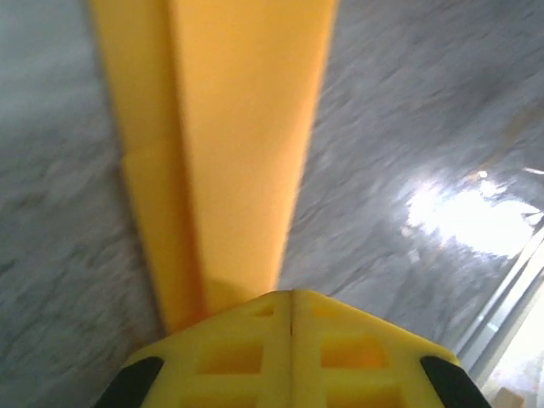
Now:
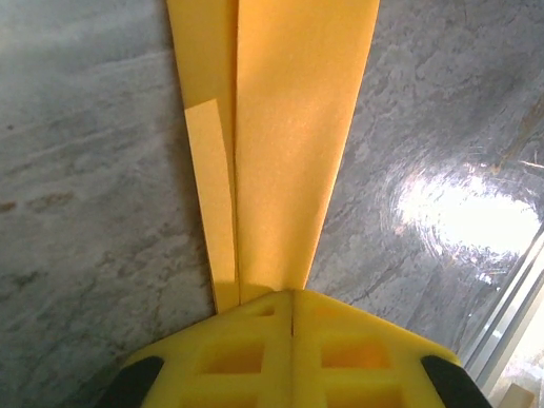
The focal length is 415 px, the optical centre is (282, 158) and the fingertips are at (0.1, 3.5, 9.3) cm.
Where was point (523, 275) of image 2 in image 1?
[513, 280]
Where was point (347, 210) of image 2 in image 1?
[311, 213]
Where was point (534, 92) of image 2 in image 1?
[515, 102]
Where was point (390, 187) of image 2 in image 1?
[357, 192]
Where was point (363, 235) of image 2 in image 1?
[330, 237]
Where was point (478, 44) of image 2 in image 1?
[449, 58]
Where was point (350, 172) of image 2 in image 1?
[313, 179]
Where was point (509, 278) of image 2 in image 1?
[496, 283]
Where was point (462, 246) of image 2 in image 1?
[440, 250]
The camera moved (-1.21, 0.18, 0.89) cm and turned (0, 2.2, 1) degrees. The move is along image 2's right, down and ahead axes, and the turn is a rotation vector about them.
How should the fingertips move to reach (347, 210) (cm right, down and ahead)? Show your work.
Match in image 1: (311, 213)
Lens distortion: small
With the camera's turn undone = (311, 213) rotated by (0, -2.2, -1) degrees = (296, 213)
Shift in x = 296 - 347 = -51 px
Pixels from centre = 296 - 282 = 14 px
Depth = (focal length × move right - pixels from centre × move ahead) / shift = (415 × (-1.21) - 14 × 0.89) / (-51) = (-502.15 - 12.46) / (-51) = -514.61 / (-51) = 10.1 cm
Right of the camera = (x - centre x) × depth / focal length = (347 - 282) × 10.1 / 415 = 1.6 cm
Down from the camera = (y - centre y) × depth / focal length = (210 - 158) × 10.1 / 415 = 1.3 cm
Offset = (right, down, depth) - fingertips = (1.6, 1.3, 10.1) - (0.1, 3.5, 9.3) = (1.5, -2.2, 0.8) cm
If I closed now, would that point be between the fingertips? no
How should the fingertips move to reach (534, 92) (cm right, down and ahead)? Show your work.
Match in image 1: (515, 102)
Lens distortion: small
With the camera's turn undone = (515, 102) rotated by (0, -2.2, -1) degrees = (493, 99)
Shift in x = 493 - 534 = -41 px
Pixels from centre = 493 - 282 = 211 px
Depth = (focal length × move right - pixels from centre × move ahead) / shift = (415 × (-1.21) - 211 × 0.89) / (-41) = (-502.15 - 187.79) / (-41) = -689.94 / (-41) = 16.8 cm
Right of the camera = (x - centre x) × depth / focal length = (534 - 282) × 16.8 / 415 = 10.2 cm
Down from the camera = (y - centre y) × depth / focal length = (92 - 158) × 16.8 / 415 = -2.7 cm
Offset = (right, down, depth) - fingertips = (10.2, -2.7, 16.8) - (0.1, 3.5, 9.3) = (10.1, -6.2, 7.5) cm
If I closed now, would that point be between the fingertips? no
